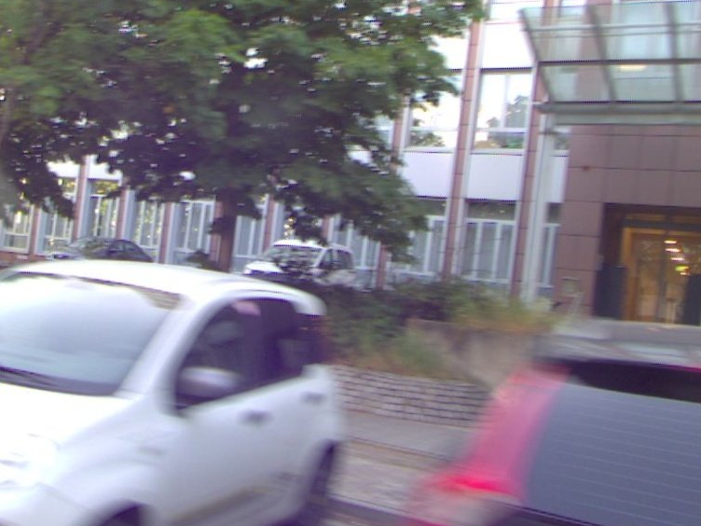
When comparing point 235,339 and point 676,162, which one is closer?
point 235,339

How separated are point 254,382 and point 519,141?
22914 millimetres

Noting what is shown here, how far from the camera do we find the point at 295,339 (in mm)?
5309

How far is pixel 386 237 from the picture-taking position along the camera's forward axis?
48.7ft

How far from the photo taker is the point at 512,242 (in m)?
26.7

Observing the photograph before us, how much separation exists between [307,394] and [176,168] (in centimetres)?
1243

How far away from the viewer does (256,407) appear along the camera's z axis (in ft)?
15.0

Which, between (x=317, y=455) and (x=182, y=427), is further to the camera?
(x=317, y=455)

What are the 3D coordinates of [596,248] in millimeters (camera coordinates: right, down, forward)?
(4873, -271, 20066)

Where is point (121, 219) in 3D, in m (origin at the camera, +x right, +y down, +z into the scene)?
(-7.83, -1.44, 30.74)

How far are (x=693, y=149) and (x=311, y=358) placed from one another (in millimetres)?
16024

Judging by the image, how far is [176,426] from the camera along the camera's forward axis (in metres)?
3.84

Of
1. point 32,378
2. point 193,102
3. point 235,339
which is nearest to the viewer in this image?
point 32,378

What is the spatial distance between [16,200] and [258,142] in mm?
4642

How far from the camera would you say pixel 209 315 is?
4269mm

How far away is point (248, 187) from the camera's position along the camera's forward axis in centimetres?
1523

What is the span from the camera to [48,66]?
1080cm

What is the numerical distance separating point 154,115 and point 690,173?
1103 centimetres

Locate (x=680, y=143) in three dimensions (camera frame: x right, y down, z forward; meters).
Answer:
(6.32, -2.25, 19.71)

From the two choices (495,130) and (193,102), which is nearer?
(193,102)

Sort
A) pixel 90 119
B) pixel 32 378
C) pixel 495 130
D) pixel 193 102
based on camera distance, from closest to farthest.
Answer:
pixel 32 378 < pixel 193 102 < pixel 90 119 < pixel 495 130

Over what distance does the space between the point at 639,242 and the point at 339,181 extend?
16025 millimetres

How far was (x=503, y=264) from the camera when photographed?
2672cm
